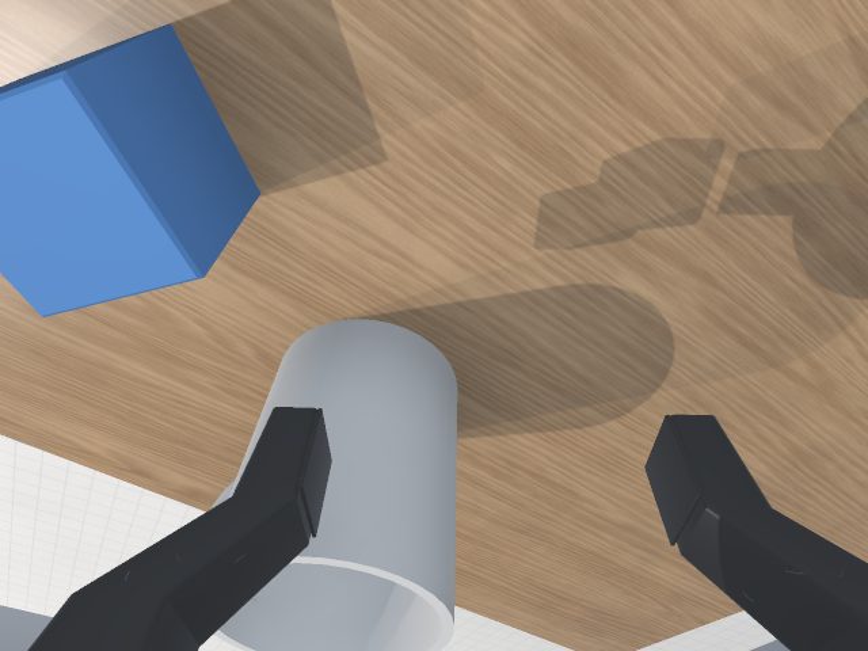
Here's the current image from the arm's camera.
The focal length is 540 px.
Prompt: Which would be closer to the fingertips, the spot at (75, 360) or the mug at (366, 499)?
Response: the mug at (366, 499)

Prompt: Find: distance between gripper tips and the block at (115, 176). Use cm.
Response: 9.1 centimeters

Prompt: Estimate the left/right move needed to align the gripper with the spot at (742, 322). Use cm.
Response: 8.8 centimeters to the right

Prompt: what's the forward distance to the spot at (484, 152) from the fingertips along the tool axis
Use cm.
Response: 6.8 centimeters

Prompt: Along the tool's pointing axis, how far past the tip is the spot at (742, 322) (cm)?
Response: 6.7 centimeters

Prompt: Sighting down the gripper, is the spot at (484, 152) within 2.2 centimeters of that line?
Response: no

